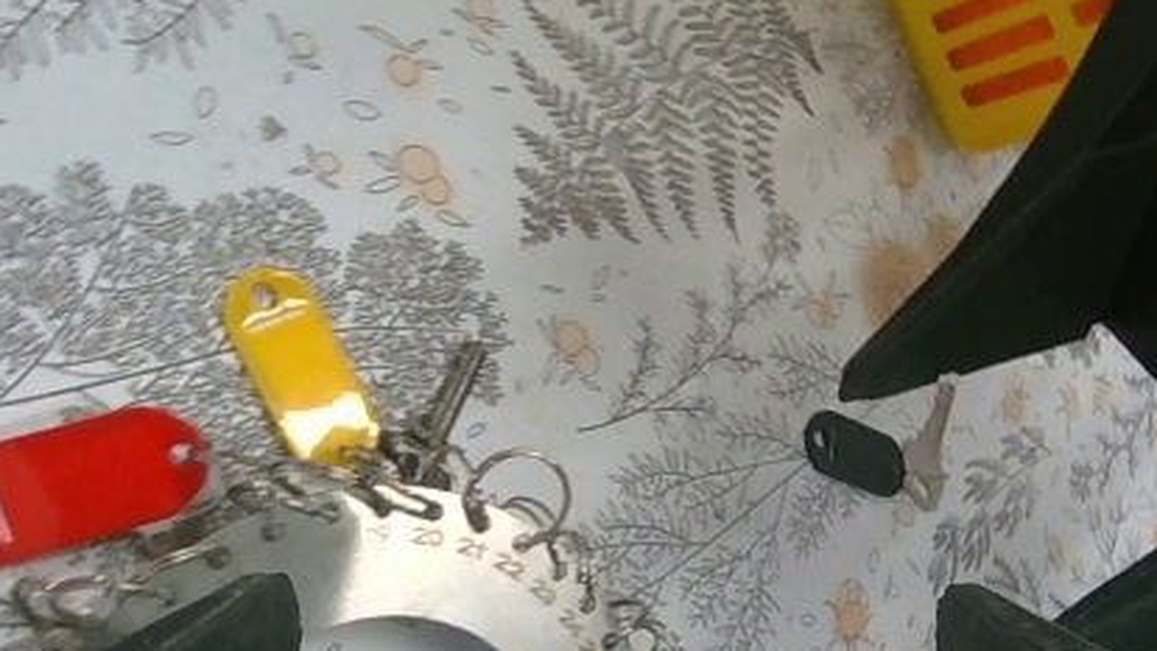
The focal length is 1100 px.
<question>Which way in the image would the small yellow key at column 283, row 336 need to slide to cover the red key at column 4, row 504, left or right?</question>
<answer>left</answer>
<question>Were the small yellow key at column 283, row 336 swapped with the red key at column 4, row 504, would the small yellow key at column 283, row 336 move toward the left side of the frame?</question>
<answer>yes</answer>
